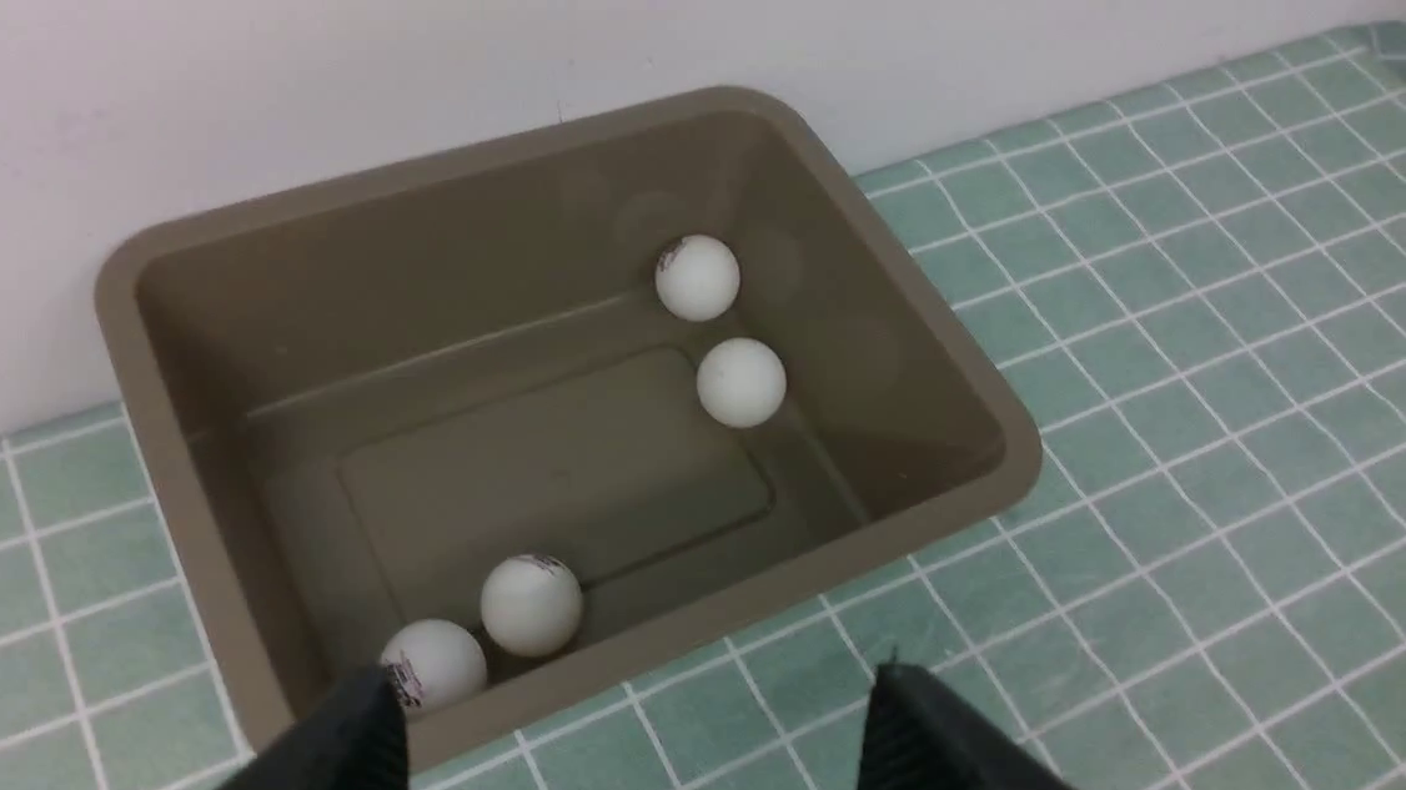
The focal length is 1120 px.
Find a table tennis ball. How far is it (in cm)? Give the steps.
Pixel: (742, 370)
Opposite edges: (697, 383), (786, 383)
Span in pixels = 786 - 697 = 89 px
Real span ~ 3.9 cm
Distance = focal length * real span / span in pixels = 1120 * 3.9 / 89 = 49.1 cm
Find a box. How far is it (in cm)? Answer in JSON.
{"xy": [403, 353], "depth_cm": 51.0}
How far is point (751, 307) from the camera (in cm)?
54.5
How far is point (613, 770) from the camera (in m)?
0.432
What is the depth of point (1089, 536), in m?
0.515
